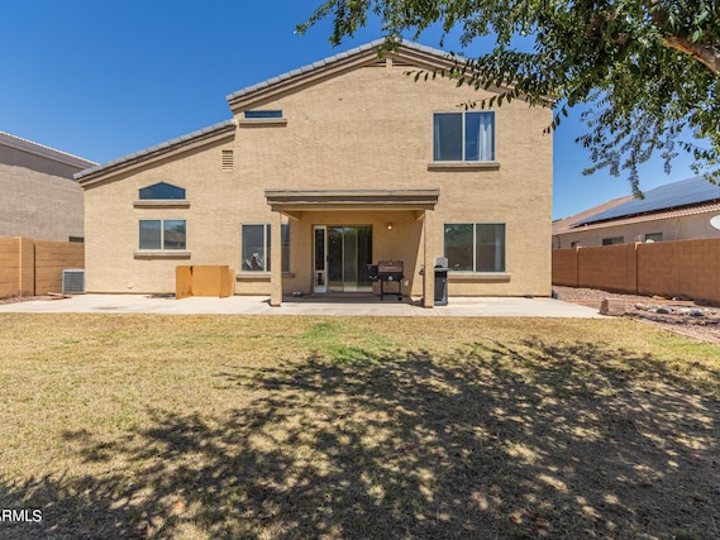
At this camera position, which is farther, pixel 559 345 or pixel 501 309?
pixel 501 309

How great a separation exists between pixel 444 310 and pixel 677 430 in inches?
276

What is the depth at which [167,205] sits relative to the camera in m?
14.2

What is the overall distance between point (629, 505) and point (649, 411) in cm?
198

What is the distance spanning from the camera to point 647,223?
19.3m

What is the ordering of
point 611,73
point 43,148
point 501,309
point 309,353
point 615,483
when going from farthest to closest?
point 43,148, point 501,309, point 309,353, point 611,73, point 615,483

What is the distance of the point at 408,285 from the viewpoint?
45.9 feet

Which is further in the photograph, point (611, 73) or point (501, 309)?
point (501, 309)

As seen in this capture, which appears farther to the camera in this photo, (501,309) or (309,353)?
(501,309)

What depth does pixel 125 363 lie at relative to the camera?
564 centimetres

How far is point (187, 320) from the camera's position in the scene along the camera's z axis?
29.9 feet

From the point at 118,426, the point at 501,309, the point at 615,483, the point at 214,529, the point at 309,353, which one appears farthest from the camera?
the point at 501,309

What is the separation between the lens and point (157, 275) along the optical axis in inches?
564

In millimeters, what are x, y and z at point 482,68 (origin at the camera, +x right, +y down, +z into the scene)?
(1468, -2408, 4495)

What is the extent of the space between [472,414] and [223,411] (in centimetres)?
264

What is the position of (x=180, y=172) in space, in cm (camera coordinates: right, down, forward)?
(-682, -370, 1420)

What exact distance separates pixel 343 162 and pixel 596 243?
57.5ft

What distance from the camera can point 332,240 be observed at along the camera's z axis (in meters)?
14.2

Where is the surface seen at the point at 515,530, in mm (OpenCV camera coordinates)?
(954, 1597, 2306)

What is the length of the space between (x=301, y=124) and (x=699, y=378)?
13213 mm

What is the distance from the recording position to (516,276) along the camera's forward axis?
44.5ft

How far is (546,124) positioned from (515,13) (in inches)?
406

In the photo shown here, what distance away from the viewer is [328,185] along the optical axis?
14094 millimetres
